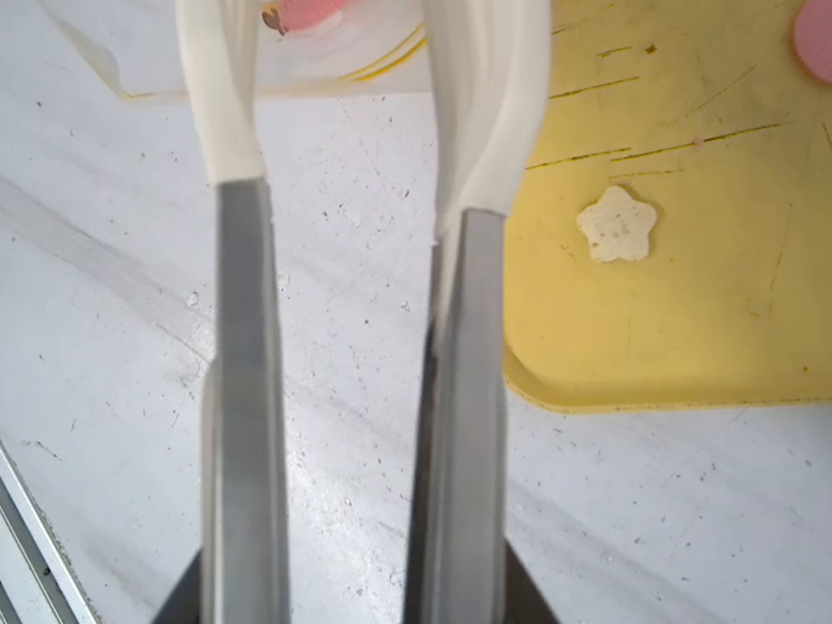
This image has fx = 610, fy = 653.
**In the real world, how wide is the pale flower-shaped cookie? [meters] Number only.**
0.030

